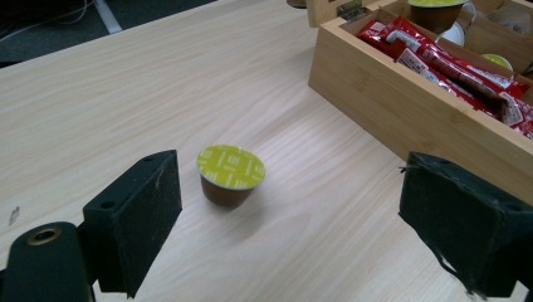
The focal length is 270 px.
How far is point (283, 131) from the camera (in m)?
0.28
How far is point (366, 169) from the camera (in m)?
0.25
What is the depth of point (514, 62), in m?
0.28
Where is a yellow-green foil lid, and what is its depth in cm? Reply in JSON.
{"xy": [231, 167], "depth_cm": 20.9}
